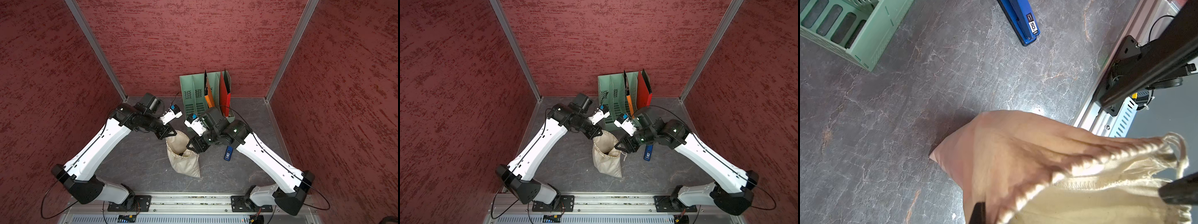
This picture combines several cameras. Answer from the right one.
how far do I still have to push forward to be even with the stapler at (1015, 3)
About 36 centimetres, forward only.
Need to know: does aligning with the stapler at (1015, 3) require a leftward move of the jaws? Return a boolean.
False
